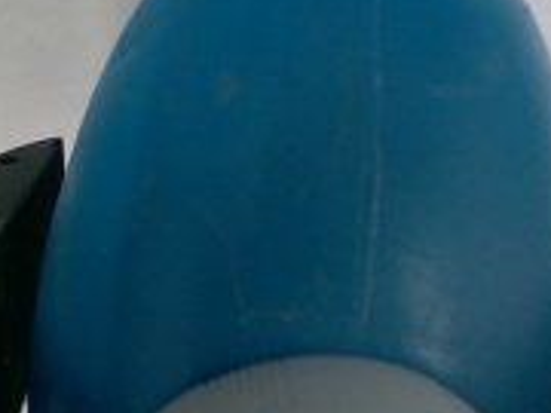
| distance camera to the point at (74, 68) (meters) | 0.208 |
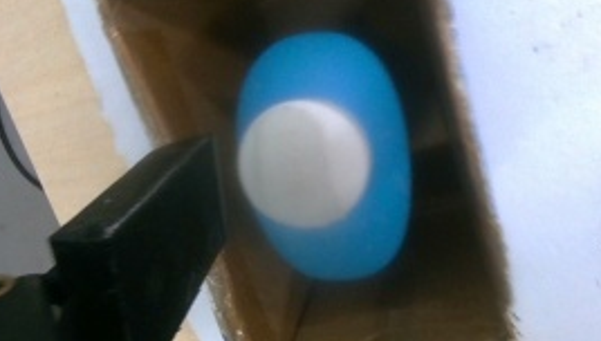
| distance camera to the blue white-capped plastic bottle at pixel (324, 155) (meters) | 0.121 |
